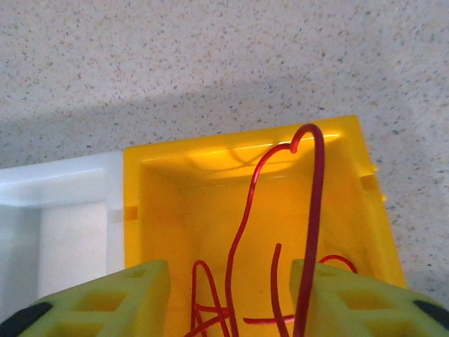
(1) how far forward must the claw go to be level with the white bin near (61, 207)
In inches, please.
Solution: 4.6
(2) How far past the fingertips, in the pointing direction, is the yellow bin near (186, 186), in inches?
Solution: 4.2
(3) Is the yellow bin near (186, 186) positioned to the left or right of the gripper in this frame?
Solution: left
(4) For alignment with the white bin near (61, 207), would you move the gripper left or right?
Solution: left
